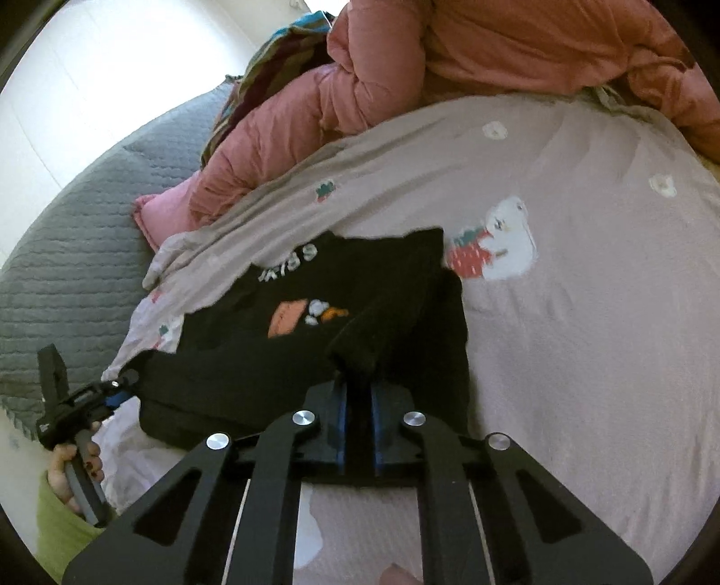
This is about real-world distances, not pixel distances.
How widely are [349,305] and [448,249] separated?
0.102m

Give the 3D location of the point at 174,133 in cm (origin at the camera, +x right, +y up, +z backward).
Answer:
(-86.1, 76.5, -91.5)

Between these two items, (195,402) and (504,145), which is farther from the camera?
(504,145)

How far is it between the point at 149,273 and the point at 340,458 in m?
0.876

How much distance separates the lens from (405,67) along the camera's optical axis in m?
0.339

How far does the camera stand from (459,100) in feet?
1.165

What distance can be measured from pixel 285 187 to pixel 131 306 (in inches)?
26.17

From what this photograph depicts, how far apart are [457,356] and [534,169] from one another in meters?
0.226

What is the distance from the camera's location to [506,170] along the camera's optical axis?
0.252 m

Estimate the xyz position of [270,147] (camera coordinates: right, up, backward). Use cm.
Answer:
(-18.0, 30.7, -49.1)

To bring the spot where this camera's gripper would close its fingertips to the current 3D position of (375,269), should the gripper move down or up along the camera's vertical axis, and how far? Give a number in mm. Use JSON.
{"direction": "up", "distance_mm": 61}

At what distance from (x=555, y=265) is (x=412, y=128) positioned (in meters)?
0.347

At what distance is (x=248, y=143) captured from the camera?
50.2 centimetres

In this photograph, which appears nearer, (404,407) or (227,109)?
(404,407)

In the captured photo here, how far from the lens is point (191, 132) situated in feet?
3.260

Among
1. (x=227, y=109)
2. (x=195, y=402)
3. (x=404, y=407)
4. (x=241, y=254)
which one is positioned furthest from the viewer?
(x=227, y=109)

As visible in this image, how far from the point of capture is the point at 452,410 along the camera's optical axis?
133 millimetres

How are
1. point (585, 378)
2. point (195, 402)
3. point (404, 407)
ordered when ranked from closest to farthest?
1. point (404, 407)
2. point (585, 378)
3. point (195, 402)

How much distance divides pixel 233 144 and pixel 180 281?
35.7 centimetres

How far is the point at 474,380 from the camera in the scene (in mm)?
153

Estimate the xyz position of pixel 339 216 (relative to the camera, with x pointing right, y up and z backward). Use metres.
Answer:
(-0.024, 0.106, -0.355)

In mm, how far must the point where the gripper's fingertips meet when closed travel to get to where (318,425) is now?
53

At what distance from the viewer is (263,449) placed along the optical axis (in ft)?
0.210

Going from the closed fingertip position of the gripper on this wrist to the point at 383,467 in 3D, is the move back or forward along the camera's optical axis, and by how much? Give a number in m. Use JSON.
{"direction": "back", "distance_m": 0.066}

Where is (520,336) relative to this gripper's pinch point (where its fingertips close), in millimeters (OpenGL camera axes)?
(106, 10, -27)

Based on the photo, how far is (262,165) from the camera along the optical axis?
521mm

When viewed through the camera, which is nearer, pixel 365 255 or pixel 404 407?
pixel 404 407
